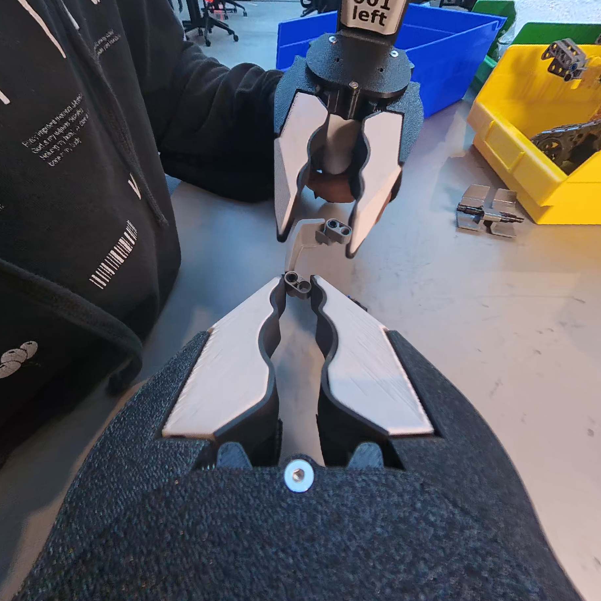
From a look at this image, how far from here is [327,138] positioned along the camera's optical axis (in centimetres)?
20.5

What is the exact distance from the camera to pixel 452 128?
0.422m

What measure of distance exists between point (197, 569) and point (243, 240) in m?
0.254

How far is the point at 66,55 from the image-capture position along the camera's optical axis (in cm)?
14.5

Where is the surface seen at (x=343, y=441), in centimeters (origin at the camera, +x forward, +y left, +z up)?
(7.4, -1.2, -4.0)

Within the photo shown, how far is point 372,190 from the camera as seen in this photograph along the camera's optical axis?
0.522 ft

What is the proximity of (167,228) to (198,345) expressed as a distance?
0.179 meters

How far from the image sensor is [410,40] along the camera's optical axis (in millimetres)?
501

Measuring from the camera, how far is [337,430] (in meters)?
0.073

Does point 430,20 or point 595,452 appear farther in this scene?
point 430,20

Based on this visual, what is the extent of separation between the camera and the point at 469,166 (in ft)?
1.164

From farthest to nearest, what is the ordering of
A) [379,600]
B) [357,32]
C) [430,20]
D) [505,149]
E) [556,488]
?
[430,20]
[505,149]
[357,32]
[556,488]
[379,600]

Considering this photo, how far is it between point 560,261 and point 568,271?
1.2 centimetres

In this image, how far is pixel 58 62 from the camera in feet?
0.456

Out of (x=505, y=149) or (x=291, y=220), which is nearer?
(x=291, y=220)

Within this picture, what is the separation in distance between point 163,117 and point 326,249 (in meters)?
0.237

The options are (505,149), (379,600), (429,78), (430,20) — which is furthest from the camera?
(430,20)

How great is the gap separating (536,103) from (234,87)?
0.390m

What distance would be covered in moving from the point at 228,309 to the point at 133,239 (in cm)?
8.2

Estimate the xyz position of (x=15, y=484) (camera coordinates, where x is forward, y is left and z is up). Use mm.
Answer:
(149, 161, -103)

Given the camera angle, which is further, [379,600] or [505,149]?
[505,149]

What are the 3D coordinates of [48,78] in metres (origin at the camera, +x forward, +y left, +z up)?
(0.135, 0.127, 0.111)

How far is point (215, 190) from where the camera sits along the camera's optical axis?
1.026 ft
